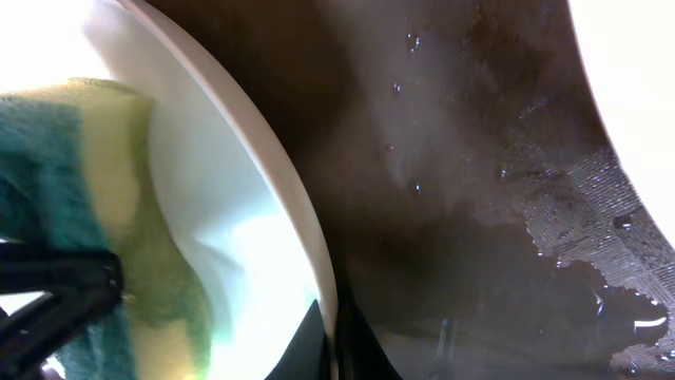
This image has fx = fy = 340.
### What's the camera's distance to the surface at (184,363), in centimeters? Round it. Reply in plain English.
Seen from the camera, the surface at (184,363) lies at a depth of 12 cm.

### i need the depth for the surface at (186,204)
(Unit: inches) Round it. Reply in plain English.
The camera is separated from the surface at (186,204) by 4 in.

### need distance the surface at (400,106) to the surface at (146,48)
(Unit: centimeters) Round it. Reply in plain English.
The distance of the surface at (400,106) from the surface at (146,48) is about 6 cm.

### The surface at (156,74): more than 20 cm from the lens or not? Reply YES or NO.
NO

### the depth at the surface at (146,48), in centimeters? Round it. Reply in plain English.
Along the camera's viewing axis, the surface at (146,48) is 8 cm out.

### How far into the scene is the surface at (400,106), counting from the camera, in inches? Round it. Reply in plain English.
The z-distance from the camera to the surface at (400,106) is 3 in.

